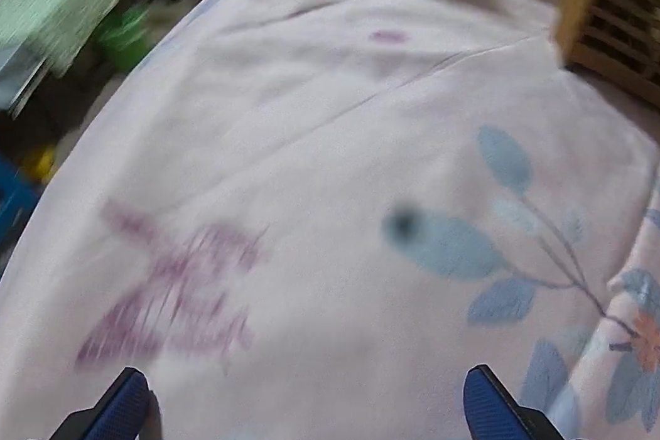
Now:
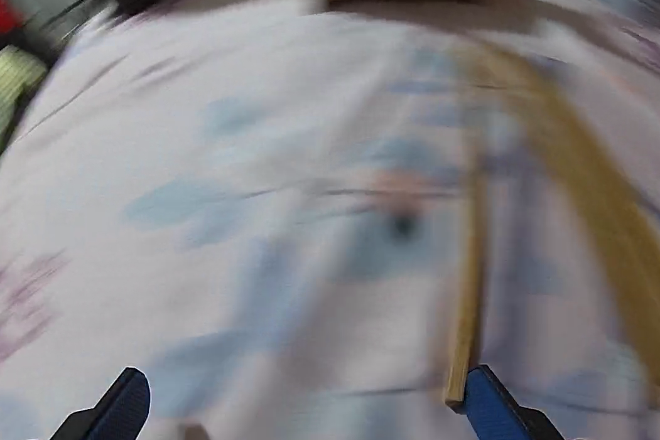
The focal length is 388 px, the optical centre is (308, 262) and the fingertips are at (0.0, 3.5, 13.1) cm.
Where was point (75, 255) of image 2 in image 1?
[279, 249]
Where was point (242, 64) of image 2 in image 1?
[505, 94]
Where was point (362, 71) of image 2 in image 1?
[620, 173]
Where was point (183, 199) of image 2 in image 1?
[464, 247]
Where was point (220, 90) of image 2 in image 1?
[486, 115]
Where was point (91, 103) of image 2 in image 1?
[305, 39]
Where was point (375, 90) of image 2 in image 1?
[638, 207]
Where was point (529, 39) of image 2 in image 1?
out of view
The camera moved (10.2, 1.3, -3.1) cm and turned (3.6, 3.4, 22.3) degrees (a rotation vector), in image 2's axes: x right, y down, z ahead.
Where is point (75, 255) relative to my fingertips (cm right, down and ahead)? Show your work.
In image 1: (279, 249)
Lens distortion: too large to triangulate
Depth ≈ 16.6 cm
Right of the camera ≈ -11.4 cm
Down from the camera ≈ -0.3 cm
From the fingertips = (right, down, depth) - fingertips = (-11.4, -0.3, 16.6) - (0.0, 3.5, 13.1) = (-11.4, -3.8, 3.5) cm
Would the fingertips close on that exact spot? no
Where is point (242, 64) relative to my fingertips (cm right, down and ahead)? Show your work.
In image 1: (505, 94)
Lens distortion: too large to triangulate
Depth ≈ 22.9 cm
Right of the camera ≈ -4.3 cm
Down from the camera ≈ -13.0 cm
From the fingertips = (right, down, depth) - fingertips = (-4.3, -13.0, 22.9) - (0.0, 3.5, 13.1) = (-4.3, -16.5, 9.8) cm
Would the fingertips close on that exact spot? no
